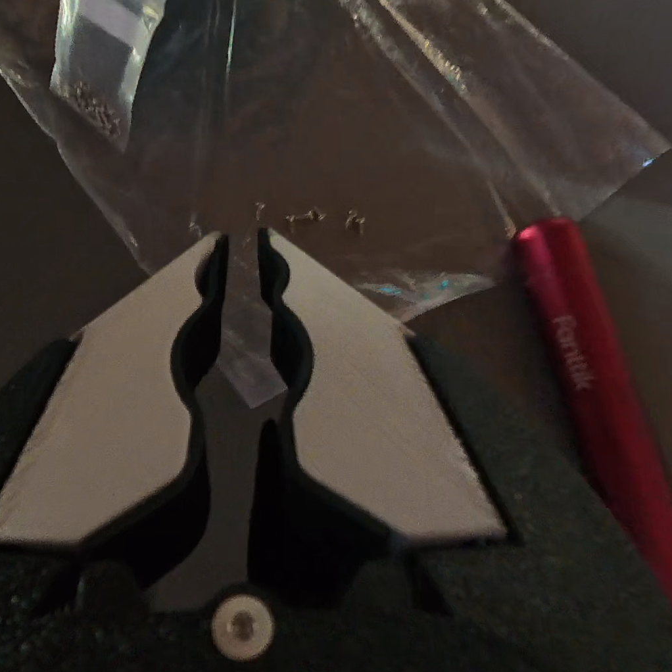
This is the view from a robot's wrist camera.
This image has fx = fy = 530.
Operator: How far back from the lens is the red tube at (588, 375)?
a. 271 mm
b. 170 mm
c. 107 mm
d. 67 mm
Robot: b.
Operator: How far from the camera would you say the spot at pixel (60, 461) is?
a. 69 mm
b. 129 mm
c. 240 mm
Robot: a.
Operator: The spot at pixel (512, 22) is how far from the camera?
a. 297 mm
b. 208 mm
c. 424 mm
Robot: b.
